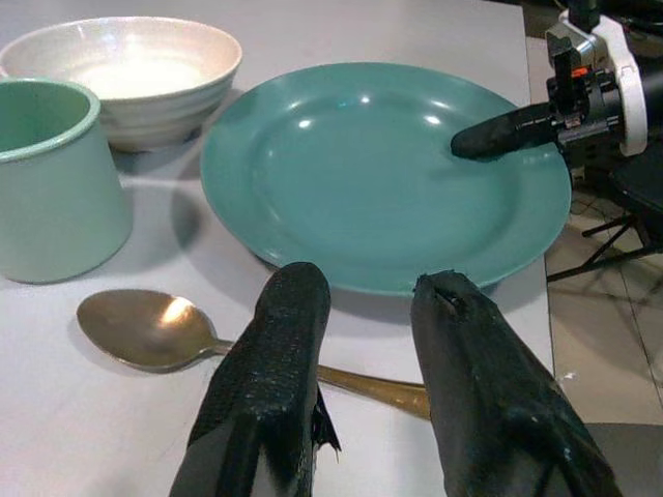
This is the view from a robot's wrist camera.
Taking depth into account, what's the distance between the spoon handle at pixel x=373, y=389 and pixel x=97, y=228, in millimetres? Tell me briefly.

About 168 mm.

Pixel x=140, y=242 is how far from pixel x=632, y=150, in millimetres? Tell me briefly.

Estimated: 311 mm.

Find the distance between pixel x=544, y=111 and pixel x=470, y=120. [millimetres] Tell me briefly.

Close to 60 mm.

